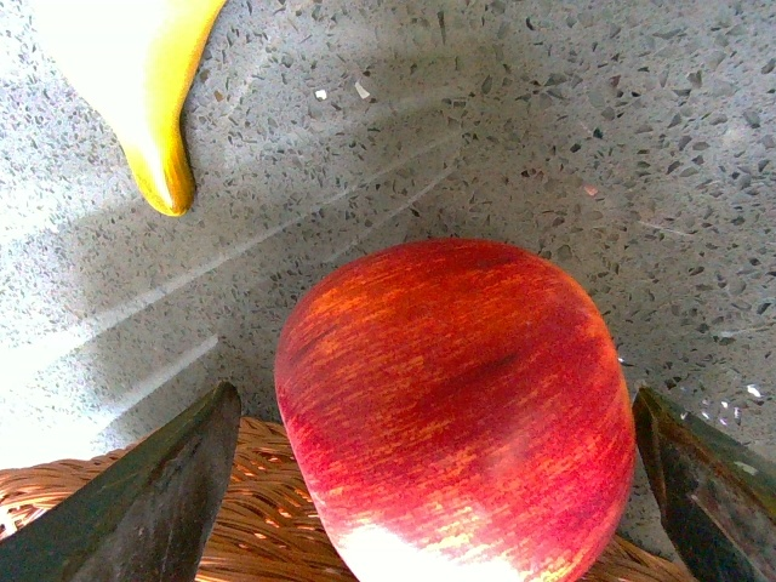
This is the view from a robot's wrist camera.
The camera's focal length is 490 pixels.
To guide a person at the camera from the apple to the banana, do I say go left or right?
(a) right (b) left
(b) left
If the apple gets picked up only if it is not closer to the camera than the banana, does the apple get picked up?
(a) no (b) yes
(a) no
In this photo, which way should my eyes move to go from the banana to the apple, right or left?
(a) right (b) left
(a) right
Laying a cloth over one half of the frame, left or right, which half leaves the part of the wicker basket at 268,536 covered?
(a) left (b) right
(a) left
If someone blew on the wicker basket at 268,536 from the side facing away from the middle of the photo, which way would it drift in the image, left or right?
(a) right (b) left
(a) right
